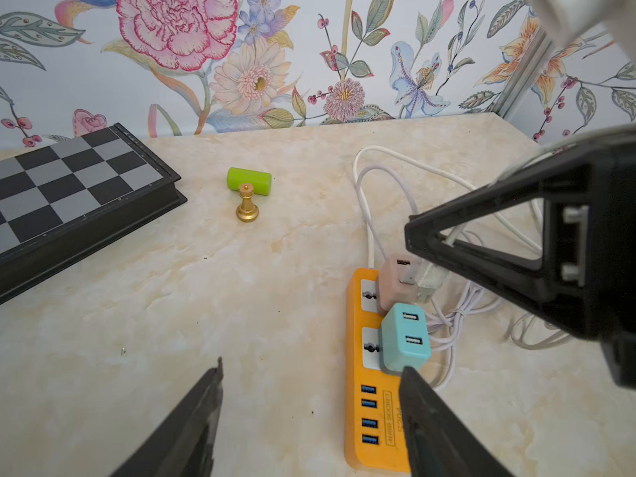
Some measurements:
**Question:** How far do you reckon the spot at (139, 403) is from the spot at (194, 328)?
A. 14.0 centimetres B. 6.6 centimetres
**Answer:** B.

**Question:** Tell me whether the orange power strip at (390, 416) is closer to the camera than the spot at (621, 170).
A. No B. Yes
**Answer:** A.

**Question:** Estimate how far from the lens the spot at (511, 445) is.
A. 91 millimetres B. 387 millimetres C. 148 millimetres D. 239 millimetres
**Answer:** D.

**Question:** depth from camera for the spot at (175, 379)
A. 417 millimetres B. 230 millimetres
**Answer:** B.

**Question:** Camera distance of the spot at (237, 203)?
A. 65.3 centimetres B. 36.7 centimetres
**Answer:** B.

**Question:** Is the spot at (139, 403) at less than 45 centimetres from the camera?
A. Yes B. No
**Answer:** A.

